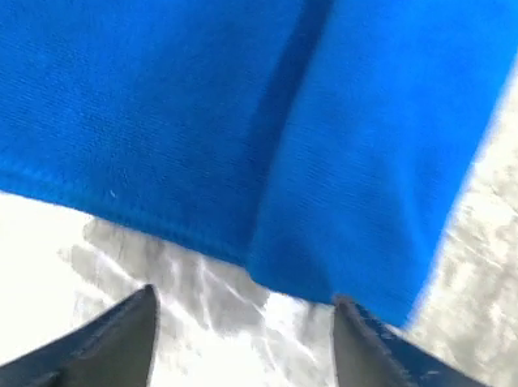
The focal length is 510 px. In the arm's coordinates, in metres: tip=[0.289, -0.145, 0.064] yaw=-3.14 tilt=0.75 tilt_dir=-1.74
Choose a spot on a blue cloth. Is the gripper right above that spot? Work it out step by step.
Blue cloth: at (264, 98)
Where the gripper would land: (229, 271)
Offset right in the image ≈ 0.011 m
Offset up in the image ≈ 0.065 m
Image right, in the arm's axes = (cos(yaw), sin(yaw)) = (cos(-3.14), sin(-3.14)) = (-1.000, -0.002)
Image up, in the arm's axes = (-sin(yaw), cos(yaw)) = (0.002, -1.000)
Move = offset right × image right + offset up × image up = 0.011 × (-1.000, -0.002) + 0.065 × (0.002, -1.000) = (-0.011, -0.065) m
New position = tip + move = (0.289, -0.145) + (-0.011, -0.065) = (0.278, -0.210) m
Length of the move = √((-0.011)² + (-0.065)²) = 0.066 m
Lined up (within 0.02 m)? 0.066 ≥ 0.02, so no
